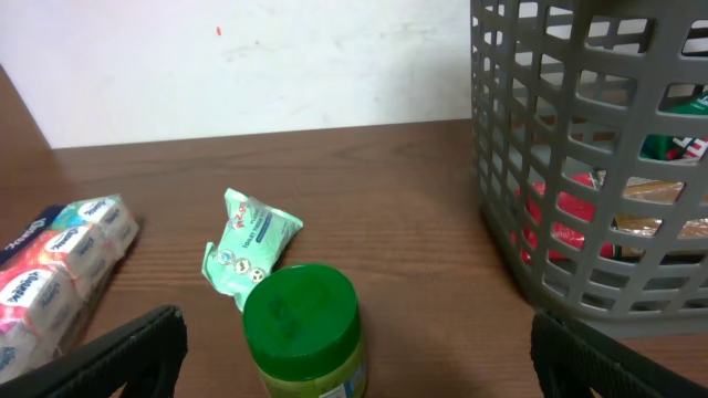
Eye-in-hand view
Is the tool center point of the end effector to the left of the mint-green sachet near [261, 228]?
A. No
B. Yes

A. No

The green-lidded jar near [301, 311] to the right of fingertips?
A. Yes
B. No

B. No

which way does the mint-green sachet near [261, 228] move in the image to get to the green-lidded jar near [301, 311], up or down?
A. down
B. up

A. down

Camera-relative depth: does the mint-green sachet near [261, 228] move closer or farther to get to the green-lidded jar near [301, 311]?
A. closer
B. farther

A. closer

